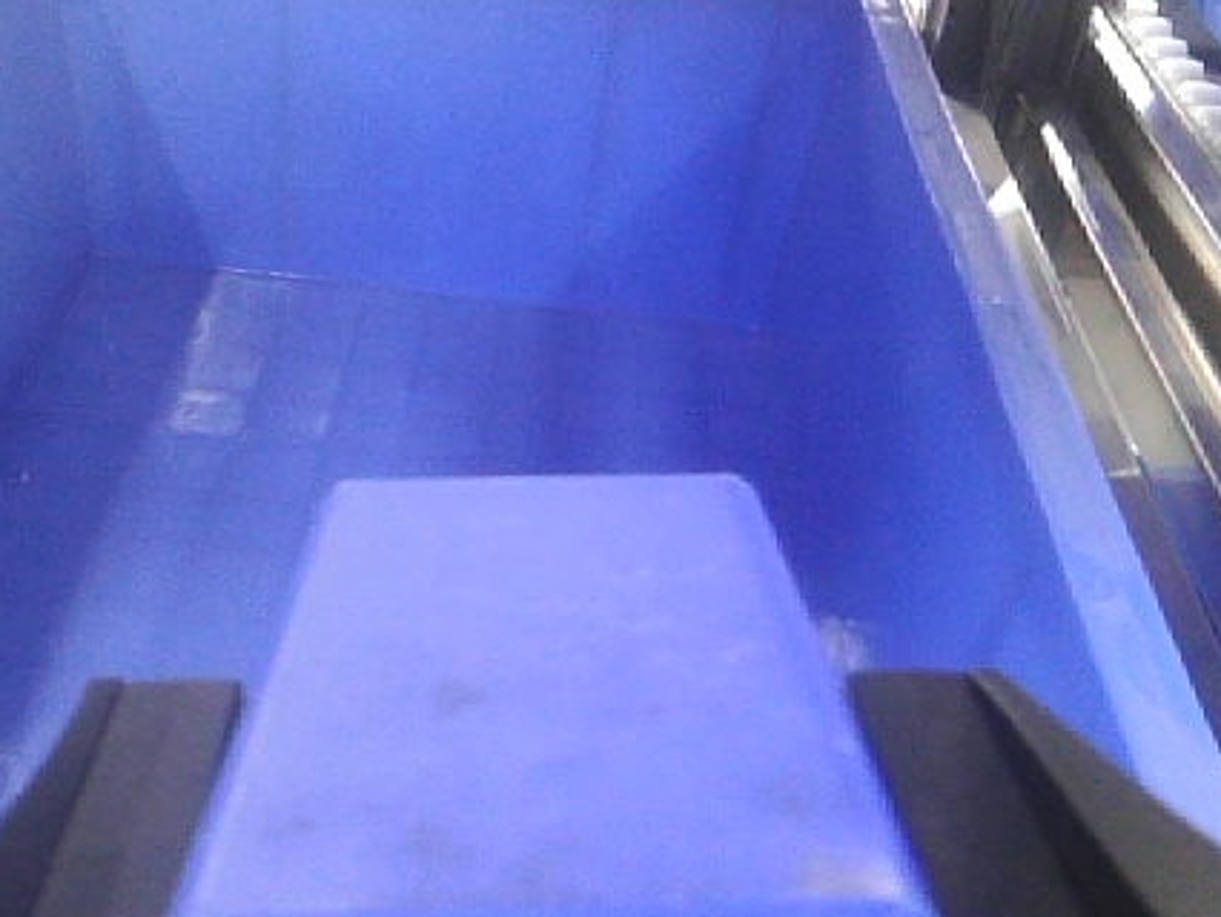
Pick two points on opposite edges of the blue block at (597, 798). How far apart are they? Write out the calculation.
Physical size ~ 3.8 cm
Edges: (216, 798), (881, 798)
Size in pixels = 881 - 216 = 665 px
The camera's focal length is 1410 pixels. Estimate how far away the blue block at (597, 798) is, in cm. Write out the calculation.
Distance from the camera = focal length * physical size / size in pixels = 1410 * 3.8 / 665 = 8.1 cm
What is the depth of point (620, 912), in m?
0.072
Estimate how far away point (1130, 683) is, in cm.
27.6
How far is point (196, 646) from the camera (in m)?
0.473
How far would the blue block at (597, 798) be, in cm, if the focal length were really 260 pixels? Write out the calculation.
Distance from the camera = focal length * physical size / size in pixels = 260 * 3.8 / 665 = 1.5 cm
